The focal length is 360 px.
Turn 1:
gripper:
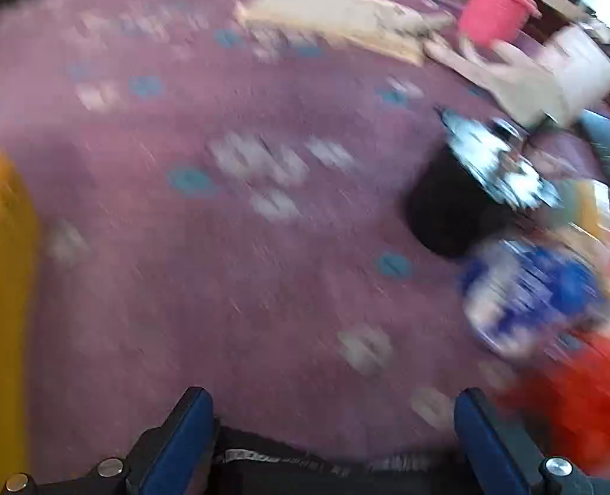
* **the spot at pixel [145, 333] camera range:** 13.1 centimetres.
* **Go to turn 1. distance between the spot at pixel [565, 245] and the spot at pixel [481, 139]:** 6.8 centimetres.
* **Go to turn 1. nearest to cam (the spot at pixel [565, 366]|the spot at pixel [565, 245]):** The spot at pixel [565, 366].
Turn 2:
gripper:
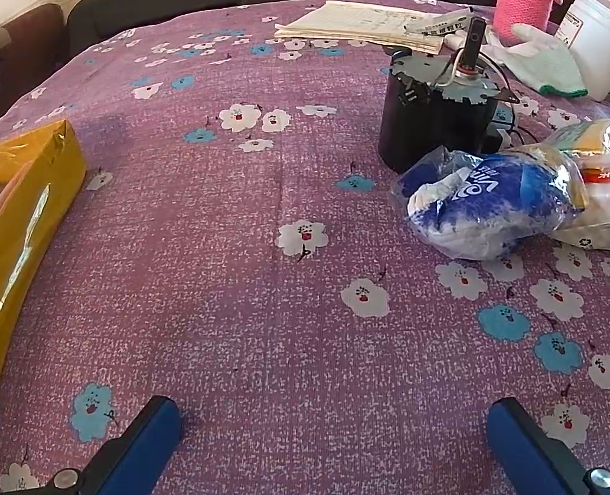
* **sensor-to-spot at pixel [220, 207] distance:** 17.4 centimetres.
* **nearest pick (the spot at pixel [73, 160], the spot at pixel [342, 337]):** The spot at pixel [342, 337].
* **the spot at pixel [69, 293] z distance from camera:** 14.6 centimetres.
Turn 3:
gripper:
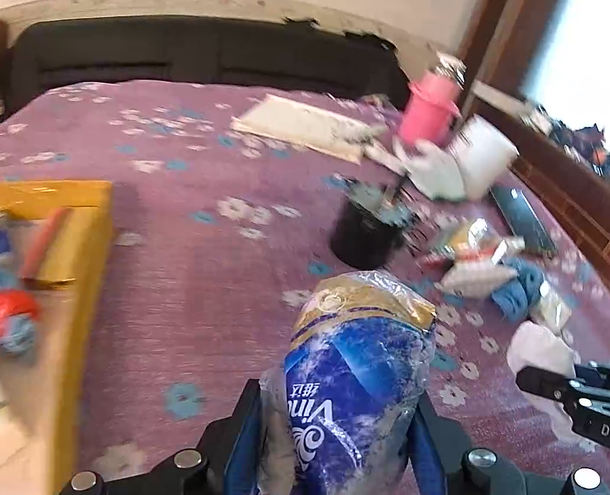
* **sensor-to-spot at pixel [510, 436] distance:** 19.7 centimetres.
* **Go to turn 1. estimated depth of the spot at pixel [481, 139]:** 15.6 centimetres.
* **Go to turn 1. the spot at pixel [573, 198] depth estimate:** 19.7 centimetres.
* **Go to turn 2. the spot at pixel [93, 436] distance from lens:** 10.2 centimetres.
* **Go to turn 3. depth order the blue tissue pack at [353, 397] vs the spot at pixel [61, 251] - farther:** The spot at pixel [61, 251].
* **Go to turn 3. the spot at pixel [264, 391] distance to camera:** 10.6 centimetres.
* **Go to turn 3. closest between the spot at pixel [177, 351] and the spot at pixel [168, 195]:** The spot at pixel [177, 351].
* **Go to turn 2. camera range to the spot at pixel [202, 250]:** 15.5 centimetres.
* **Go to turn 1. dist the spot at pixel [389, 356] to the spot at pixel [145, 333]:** 10.0 centimetres.
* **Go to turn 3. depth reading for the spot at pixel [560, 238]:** 45.3 centimetres.
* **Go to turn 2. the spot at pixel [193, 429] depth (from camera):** 10.4 centimetres.
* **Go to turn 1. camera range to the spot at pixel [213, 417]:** 11.0 centimetres.
